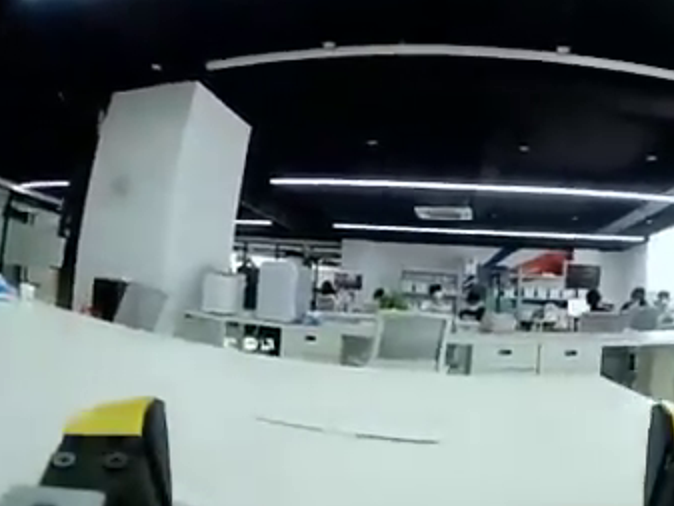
### What's the depth to point 349,271? Round it.
About 18 feet

### Quick one: depth of the white table @ 343,501? Round it.
About 1 foot

### In terms of distance from the camera, does point 595,61 exceed point 247,363?
Yes

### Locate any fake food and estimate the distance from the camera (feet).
I don't see any fake food in this image.

